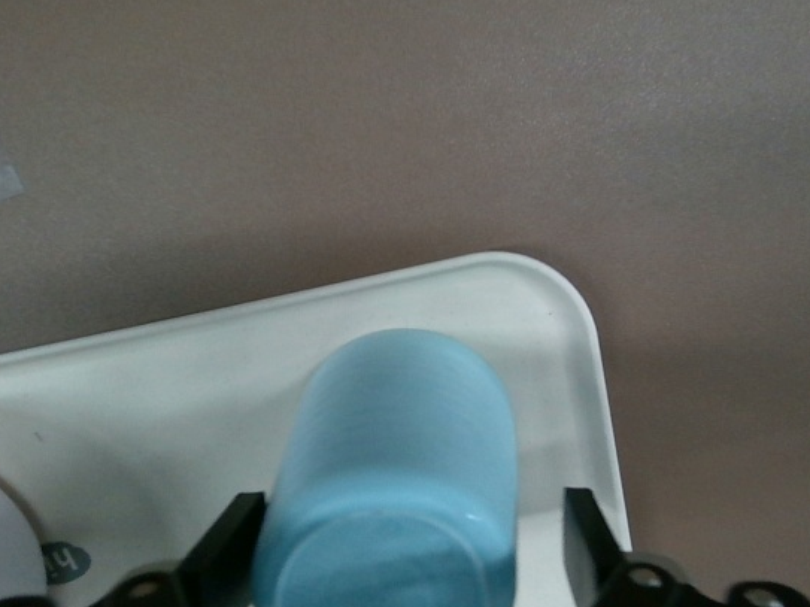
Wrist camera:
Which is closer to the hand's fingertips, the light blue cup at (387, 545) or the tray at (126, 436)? The light blue cup
